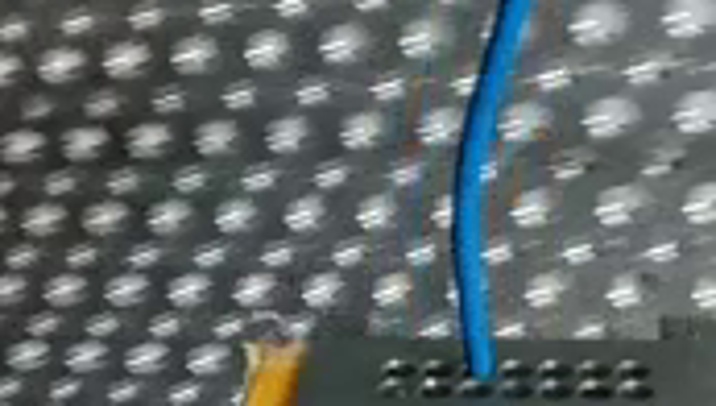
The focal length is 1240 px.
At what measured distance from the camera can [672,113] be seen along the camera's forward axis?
0.261m

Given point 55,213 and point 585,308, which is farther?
point 55,213

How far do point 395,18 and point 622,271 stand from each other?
76 millimetres

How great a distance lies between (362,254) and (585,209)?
2.35 inches

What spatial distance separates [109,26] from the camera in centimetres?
31.7

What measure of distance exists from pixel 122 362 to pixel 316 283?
0.232 feet

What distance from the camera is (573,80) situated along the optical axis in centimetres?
26.9

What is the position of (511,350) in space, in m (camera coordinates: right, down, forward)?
(0.016, 0.015, 0.125)

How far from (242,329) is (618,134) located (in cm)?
11.8

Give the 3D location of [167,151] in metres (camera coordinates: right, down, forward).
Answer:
(-0.047, -0.013, 0.322)

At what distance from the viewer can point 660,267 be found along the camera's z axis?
0.273 m

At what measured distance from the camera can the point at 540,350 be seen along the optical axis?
12.4cm

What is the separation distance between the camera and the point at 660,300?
0.902ft

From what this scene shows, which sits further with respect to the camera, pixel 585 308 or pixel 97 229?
pixel 97 229

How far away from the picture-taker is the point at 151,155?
0.324 meters

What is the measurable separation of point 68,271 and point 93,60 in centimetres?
6.2

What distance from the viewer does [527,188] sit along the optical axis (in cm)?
28.1

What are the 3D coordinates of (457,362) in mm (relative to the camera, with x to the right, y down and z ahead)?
(10, 16, 124)

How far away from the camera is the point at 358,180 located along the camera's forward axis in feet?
0.985

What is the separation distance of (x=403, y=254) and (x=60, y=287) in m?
0.106
